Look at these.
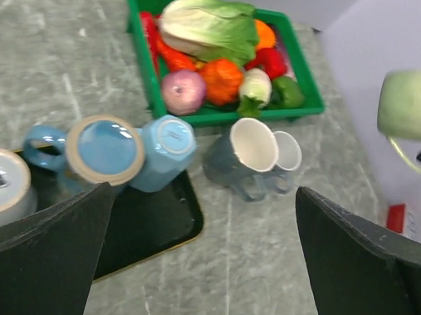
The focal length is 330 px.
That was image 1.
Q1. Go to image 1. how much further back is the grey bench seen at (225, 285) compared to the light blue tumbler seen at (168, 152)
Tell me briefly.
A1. 0.099 m.

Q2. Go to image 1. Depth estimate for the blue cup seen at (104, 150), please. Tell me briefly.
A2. Depth: 0.351 m.

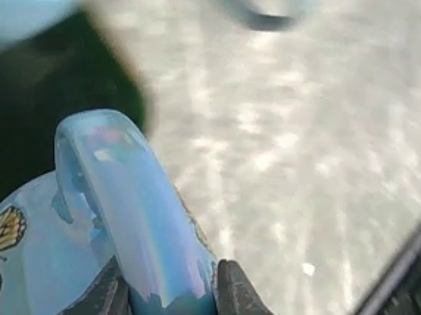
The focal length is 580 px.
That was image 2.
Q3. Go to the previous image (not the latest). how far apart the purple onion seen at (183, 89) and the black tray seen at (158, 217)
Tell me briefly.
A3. Looks like 0.198 m.

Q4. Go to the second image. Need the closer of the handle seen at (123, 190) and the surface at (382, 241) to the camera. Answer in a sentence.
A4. I'd say the handle seen at (123, 190).

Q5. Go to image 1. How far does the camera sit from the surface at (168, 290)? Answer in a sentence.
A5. It's roughly 0.449 m from the lens.

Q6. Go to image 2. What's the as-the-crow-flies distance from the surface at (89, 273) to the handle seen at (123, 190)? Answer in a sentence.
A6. I'd say 0.043 m.

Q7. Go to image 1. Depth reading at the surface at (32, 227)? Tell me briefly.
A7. 0.093 m or so.

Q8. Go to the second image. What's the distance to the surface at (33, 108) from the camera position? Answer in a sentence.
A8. It's roughly 0.306 m from the lens.

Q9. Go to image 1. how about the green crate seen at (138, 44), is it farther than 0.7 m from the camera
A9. no

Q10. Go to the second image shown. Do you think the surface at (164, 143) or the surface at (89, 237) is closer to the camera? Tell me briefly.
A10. The surface at (89, 237).

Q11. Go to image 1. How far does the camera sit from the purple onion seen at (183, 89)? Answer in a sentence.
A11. The depth is 0.504 m.

